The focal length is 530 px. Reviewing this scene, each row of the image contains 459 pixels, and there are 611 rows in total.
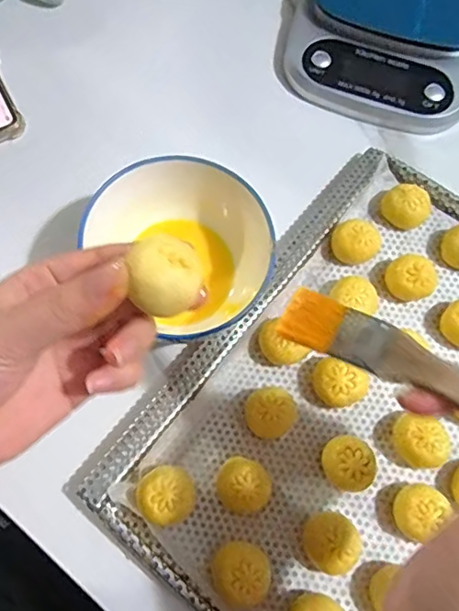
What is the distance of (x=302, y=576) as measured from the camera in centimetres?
30.3

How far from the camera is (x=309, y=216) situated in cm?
36.9

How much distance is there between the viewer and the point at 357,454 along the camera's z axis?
0.305m

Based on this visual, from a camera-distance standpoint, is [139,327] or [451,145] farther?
[451,145]

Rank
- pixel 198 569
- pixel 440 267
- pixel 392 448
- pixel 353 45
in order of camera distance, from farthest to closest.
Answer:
1. pixel 353 45
2. pixel 440 267
3. pixel 392 448
4. pixel 198 569

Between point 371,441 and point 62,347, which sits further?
point 371,441

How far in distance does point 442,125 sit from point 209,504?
32.0 centimetres

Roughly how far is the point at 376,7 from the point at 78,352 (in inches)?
14.05

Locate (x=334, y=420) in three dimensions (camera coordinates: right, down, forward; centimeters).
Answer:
(6.4, 7.1, 33.2)

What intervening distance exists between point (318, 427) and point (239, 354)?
0.065 m

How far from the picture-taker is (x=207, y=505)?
309mm

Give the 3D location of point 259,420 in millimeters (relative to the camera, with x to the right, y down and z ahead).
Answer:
(17, 67, 309)

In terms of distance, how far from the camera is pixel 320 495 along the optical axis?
318 millimetres

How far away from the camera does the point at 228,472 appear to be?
0.300 meters

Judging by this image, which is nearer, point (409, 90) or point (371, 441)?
point (371, 441)

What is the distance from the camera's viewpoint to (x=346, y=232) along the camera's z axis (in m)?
0.355

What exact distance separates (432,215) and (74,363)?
273 millimetres

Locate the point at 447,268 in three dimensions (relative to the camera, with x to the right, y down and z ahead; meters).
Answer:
(0.149, -0.026, 0.374)

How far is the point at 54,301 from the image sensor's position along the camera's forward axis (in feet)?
0.621

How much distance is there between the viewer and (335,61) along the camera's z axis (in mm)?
409

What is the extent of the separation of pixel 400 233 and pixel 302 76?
14.5 cm

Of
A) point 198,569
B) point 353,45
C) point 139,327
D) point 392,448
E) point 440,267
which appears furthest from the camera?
point 353,45

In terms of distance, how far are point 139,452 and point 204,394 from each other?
53 mm
